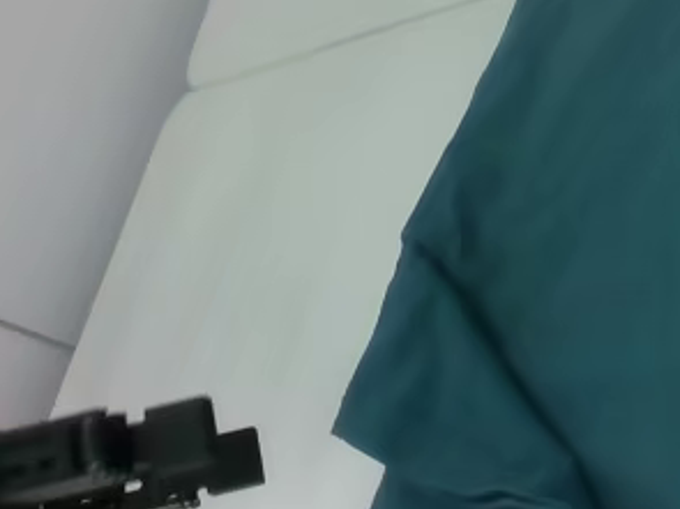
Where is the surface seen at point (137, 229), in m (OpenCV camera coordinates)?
(-0.119, -0.015, 0.840)

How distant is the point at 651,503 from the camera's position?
1.312 ft

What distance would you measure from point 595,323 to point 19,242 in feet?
1.583

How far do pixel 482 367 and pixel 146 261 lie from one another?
1.200 feet

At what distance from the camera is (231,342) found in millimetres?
679

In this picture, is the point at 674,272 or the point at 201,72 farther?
the point at 201,72

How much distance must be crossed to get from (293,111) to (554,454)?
0.329m

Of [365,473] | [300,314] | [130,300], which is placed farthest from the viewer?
[130,300]

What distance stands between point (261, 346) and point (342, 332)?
0.226 feet

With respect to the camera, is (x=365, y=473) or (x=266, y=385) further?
(x=266, y=385)

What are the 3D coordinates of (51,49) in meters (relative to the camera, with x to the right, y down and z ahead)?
(-0.172, -0.124, 0.859)

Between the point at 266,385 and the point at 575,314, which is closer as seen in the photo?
the point at 575,314

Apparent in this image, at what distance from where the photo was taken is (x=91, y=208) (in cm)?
87.2

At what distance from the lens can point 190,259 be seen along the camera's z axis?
2.485 feet

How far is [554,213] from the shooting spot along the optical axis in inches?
19.23

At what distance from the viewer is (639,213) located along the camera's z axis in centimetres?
45.3

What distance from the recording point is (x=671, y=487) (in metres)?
0.395

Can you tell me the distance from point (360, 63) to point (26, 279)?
0.280 meters

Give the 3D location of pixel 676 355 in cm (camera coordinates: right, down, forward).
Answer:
(10.1, 3.1, 41.4)

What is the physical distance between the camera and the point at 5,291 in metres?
0.844

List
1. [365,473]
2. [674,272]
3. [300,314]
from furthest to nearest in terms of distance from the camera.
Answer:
[300,314] → [365,473] → [674,272]

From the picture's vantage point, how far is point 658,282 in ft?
1.420

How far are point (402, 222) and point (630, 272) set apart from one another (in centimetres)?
16.0
